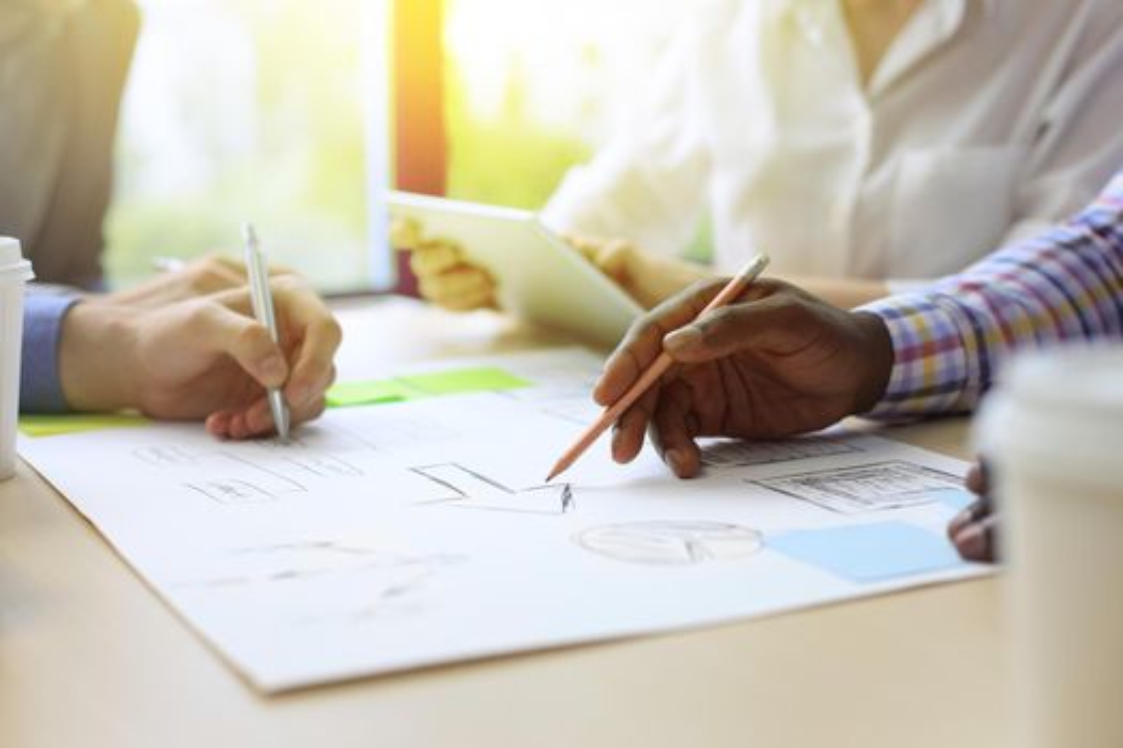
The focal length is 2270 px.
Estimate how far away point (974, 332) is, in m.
1.299
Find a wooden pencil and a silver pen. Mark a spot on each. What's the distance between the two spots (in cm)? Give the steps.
Wooden pencil: at (653, 370), depth ≈ 116.5 cm
Silver pen: at (264, 317), depth ≈ 128.1 cm
Gap across the image ≈ 21.7 cm
Depth gap = 128.1 - 116.5 = 11.6 cm
Total distance = √(gap across the image² + depth gap²) = √(21.7² + 11.6²) = 24.6 cm
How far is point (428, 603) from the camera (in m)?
0.961
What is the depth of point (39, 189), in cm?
176.4
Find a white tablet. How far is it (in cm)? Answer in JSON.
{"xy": [527, 266], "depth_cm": 155.5}
